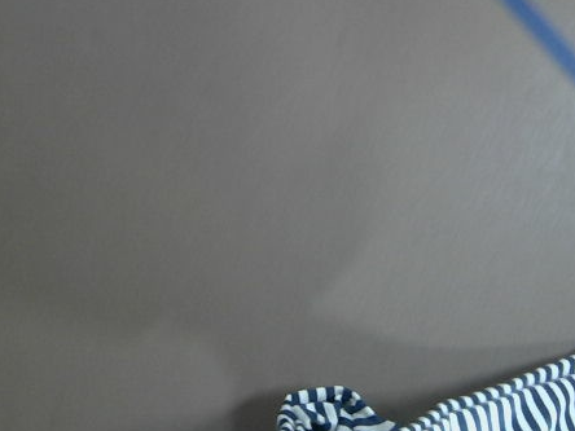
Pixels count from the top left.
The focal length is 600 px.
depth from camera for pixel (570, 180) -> roughly 9.8 in
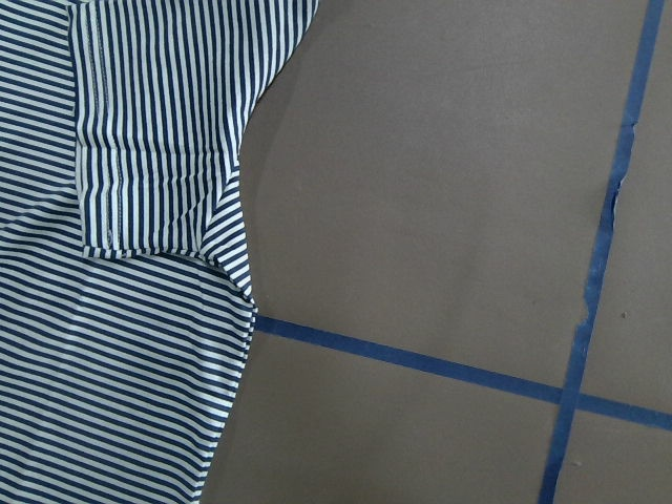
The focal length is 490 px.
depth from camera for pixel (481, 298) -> roughly 11.9 in
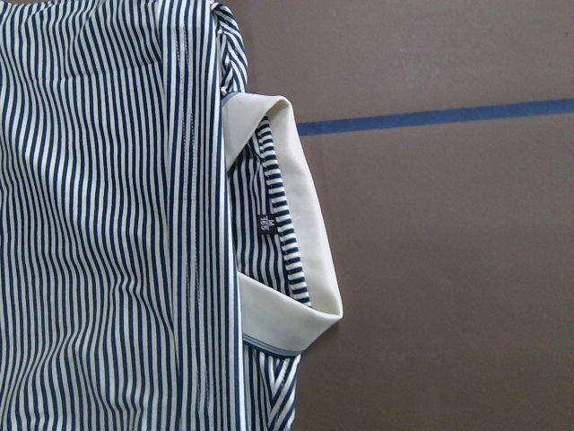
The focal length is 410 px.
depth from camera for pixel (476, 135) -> roughly 11.2 in
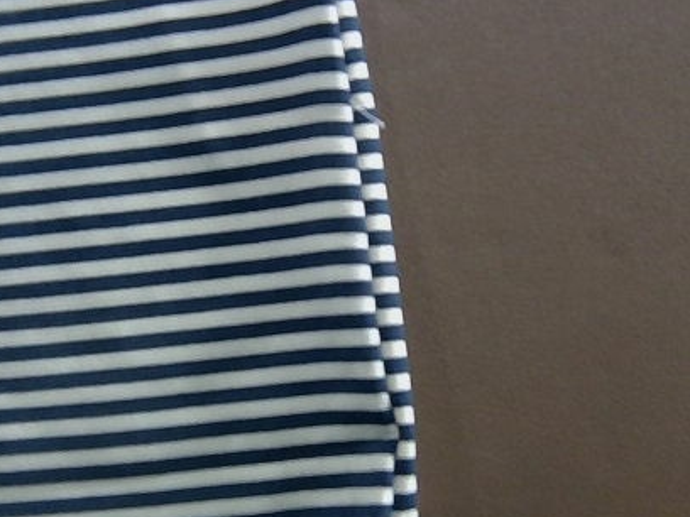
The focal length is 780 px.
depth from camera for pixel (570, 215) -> roughly 6.3 in
